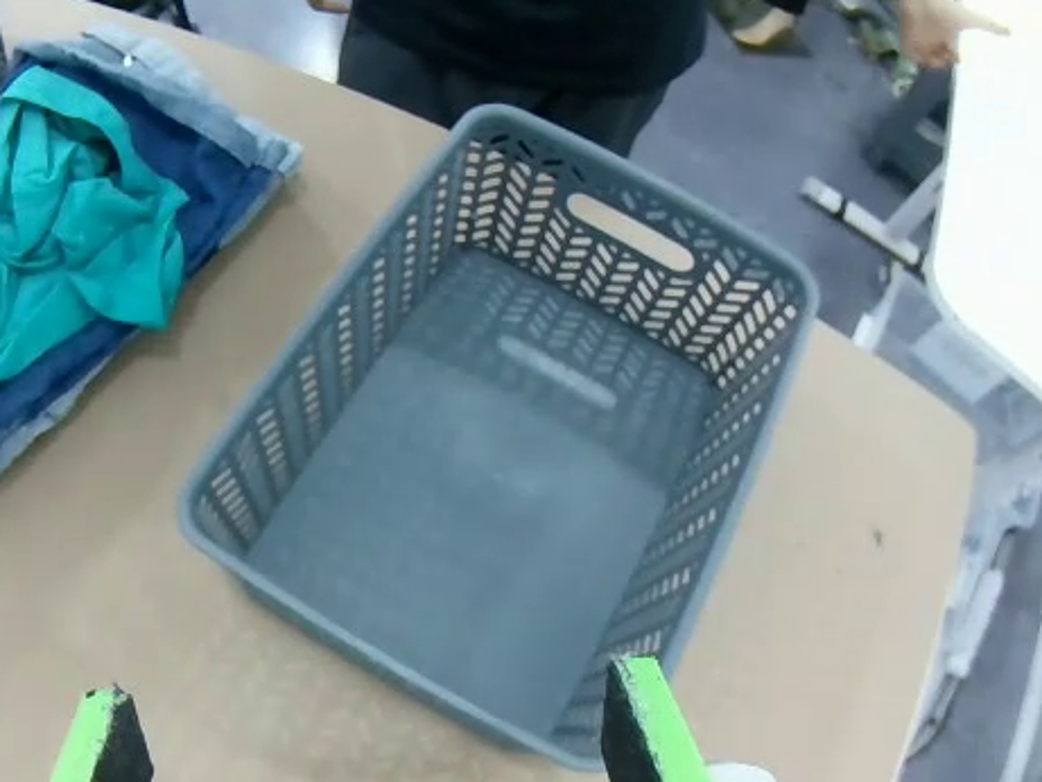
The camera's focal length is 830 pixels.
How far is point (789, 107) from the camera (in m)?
1.898
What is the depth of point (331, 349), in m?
0.419
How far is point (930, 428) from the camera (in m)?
0.540
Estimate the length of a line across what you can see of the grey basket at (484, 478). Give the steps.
True span ≈ 22.1 cm
Edges: (316, 312), (726, 542)
Span in pixels = √((726 − 316)² + (542 − 312)²) = 470 px
